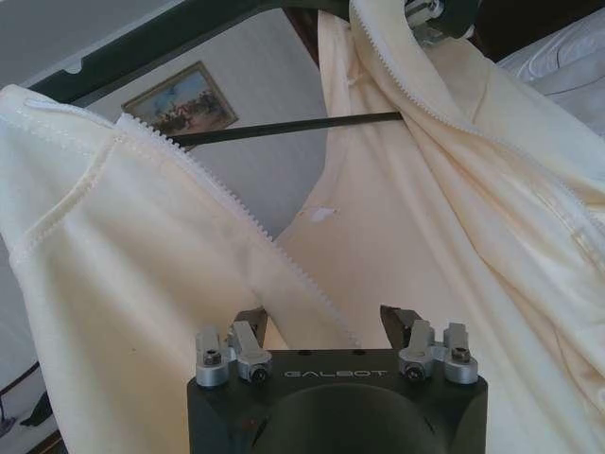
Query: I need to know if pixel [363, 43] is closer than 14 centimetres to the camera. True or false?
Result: False.
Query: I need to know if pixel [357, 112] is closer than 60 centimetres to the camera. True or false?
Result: True.
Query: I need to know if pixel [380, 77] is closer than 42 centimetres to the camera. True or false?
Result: True.
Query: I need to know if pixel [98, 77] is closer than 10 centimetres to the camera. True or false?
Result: False.
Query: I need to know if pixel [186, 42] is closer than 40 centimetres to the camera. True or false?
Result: True.
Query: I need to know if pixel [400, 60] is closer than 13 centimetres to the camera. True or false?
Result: False.
